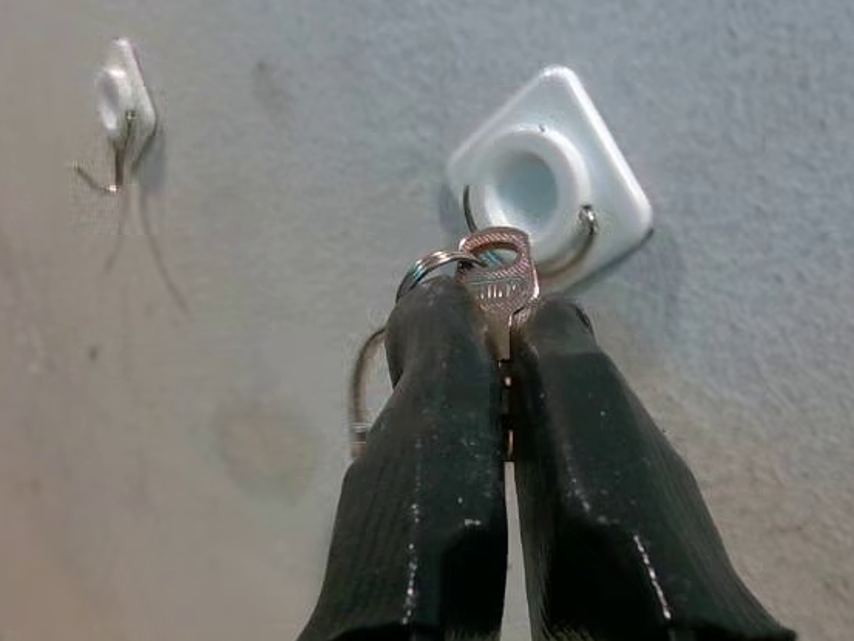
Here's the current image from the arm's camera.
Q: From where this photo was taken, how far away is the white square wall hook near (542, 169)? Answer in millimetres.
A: 141
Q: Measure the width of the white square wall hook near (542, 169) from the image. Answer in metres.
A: 0.039
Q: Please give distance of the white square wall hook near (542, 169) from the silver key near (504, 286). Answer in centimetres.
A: 3.4
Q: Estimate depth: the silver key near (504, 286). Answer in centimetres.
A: 12.3
